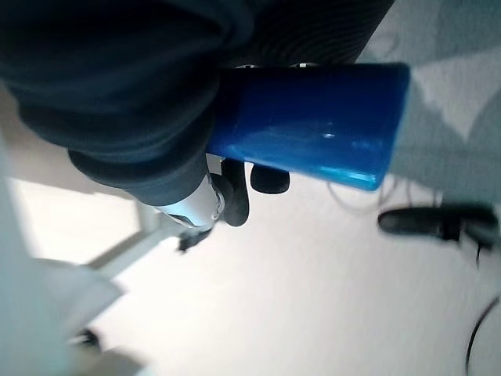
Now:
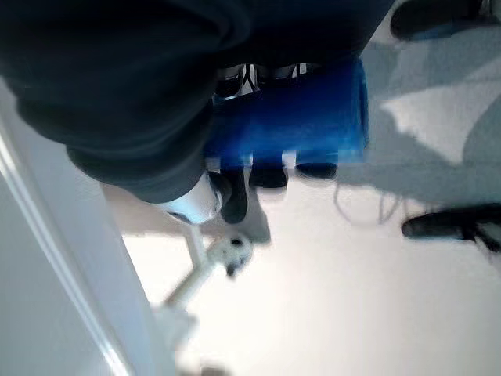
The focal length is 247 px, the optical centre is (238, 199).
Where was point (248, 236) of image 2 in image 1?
hidden
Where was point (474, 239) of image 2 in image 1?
[458, 238]
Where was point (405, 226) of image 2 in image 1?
[383, 217]
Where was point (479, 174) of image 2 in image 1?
[474, 166]
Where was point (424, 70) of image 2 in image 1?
[440, 32]
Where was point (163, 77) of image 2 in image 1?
on the gripper
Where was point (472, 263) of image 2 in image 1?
[444, 266]
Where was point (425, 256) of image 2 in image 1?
[397, 252]
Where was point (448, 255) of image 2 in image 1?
[421, 254]
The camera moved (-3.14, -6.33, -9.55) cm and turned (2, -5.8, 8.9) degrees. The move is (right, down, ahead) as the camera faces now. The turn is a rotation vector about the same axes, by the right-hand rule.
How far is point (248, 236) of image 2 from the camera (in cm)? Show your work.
In image 1: hidden, so can't triangulate
Depth by eye ≈ 81.7 cm
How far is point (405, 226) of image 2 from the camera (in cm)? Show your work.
In image 1: (383, 217)
Lens distortion: small
Without the rotation = (383, 217) rotated by (-2, 5.8, -8.9) degrees = (421, 201)
Shift in y = 201 - 226 = -25 px
Pixels from centre = 201 - 199 = 2 px
Depth = (focal length · move down - pixels from centre · move ahead) / shift = (247 · (-6.33) - 2 · (-9.55)) / (-25) = (-1563.51 - (-19.1)) / (-25) = -1544.41 / (-25) = 61.8 cm
